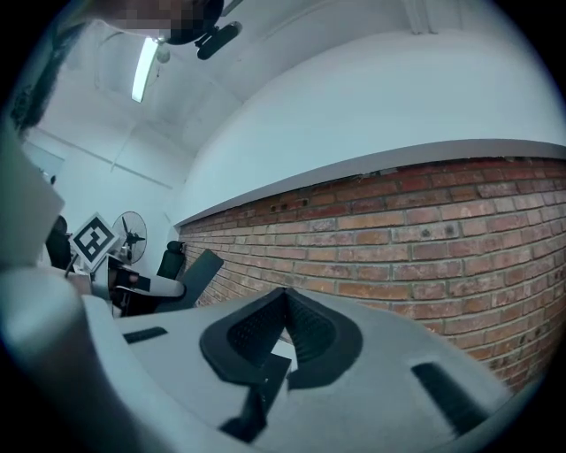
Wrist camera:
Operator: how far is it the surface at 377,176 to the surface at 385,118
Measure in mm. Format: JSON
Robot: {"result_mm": 215}
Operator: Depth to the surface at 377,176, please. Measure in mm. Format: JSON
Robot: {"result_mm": 431}
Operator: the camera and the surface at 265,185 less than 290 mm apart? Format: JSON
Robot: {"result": false}
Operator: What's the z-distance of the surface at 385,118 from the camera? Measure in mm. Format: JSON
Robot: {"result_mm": 319}
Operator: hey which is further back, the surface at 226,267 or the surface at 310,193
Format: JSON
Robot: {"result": "surface at 226,267"}
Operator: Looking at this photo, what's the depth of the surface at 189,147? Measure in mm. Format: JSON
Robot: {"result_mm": 2329}
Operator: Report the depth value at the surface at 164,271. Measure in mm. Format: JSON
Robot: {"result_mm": 1359}
